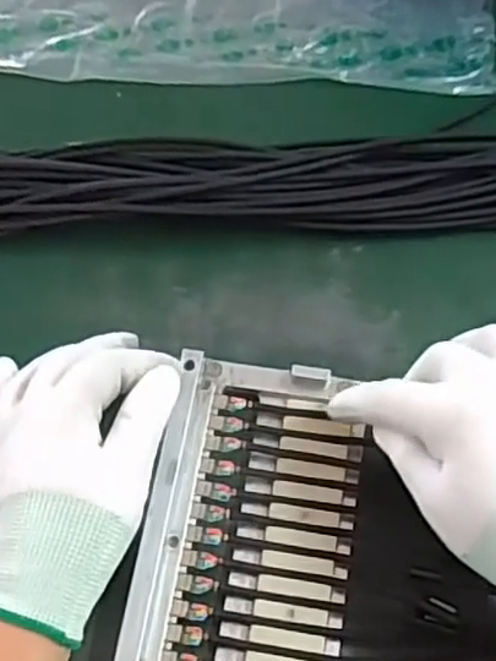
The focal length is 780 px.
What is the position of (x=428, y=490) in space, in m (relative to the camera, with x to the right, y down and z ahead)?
(0.076, 0.068, 0.327)

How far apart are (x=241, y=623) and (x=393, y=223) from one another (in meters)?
0.244

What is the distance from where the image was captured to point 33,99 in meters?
0.519

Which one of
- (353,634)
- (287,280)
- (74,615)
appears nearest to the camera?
(74,615)

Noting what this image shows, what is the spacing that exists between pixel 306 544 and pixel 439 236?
0.650 feet

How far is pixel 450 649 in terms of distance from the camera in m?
0.338

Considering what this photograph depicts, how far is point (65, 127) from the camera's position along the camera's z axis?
0.517 meters

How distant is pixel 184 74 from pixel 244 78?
3.8 cm

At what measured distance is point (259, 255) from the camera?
45.5 centimetres

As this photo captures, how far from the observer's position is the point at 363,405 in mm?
365

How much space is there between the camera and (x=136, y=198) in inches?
18.31

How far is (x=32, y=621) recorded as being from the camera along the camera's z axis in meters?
0.289

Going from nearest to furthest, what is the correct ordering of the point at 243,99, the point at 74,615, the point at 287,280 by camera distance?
the point at 74,615
the point at 287,280
the point at 243,99

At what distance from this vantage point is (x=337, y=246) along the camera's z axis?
1.507 ft

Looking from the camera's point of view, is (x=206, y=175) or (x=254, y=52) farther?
(x=254, y=52)

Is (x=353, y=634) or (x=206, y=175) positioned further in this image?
(x=206, y=175)

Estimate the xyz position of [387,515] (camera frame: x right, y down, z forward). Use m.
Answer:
(0.068, 0.091, 0.374)

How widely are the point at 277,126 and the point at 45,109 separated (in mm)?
148

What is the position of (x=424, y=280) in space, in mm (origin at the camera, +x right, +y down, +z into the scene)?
(98, -26, 448)

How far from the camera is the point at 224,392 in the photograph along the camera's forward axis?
40.4cm

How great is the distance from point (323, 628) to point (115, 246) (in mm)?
242

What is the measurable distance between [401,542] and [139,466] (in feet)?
0.431

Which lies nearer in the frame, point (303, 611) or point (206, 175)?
point (303, 611)
